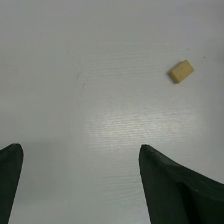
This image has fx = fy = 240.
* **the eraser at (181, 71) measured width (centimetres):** 2.4
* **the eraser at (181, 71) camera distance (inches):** 14.3
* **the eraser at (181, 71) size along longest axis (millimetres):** 36
